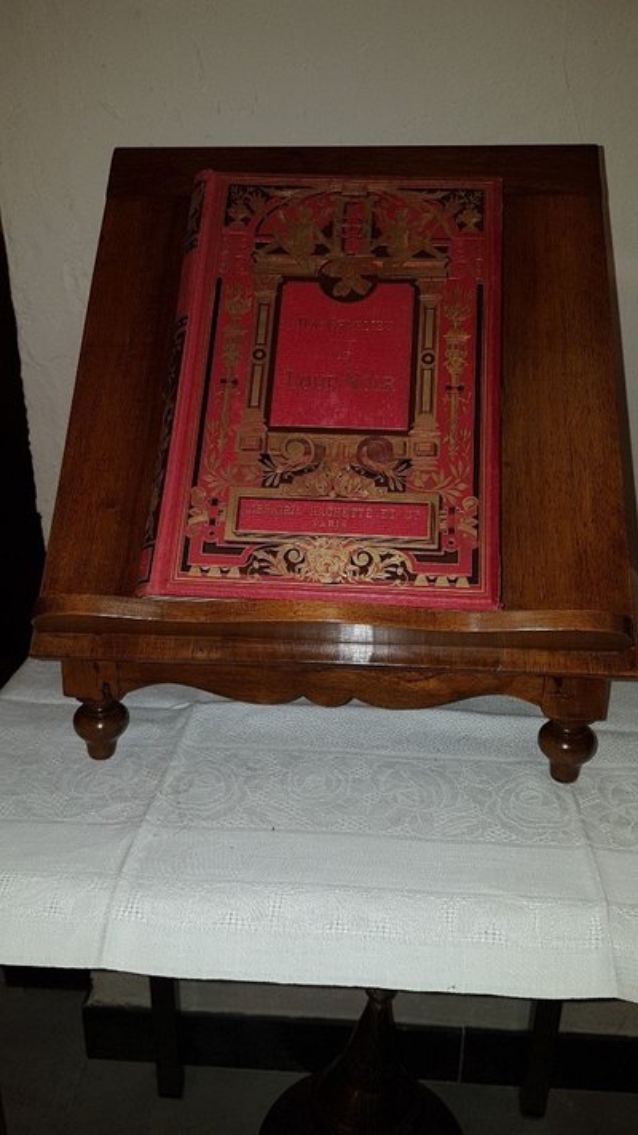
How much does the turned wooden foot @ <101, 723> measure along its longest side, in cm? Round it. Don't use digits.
five centimetres
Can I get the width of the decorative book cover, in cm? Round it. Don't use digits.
twenty centimetres
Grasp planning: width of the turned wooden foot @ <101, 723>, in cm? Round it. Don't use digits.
three centimetres
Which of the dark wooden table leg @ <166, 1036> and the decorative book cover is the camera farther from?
the dark wooden table leg
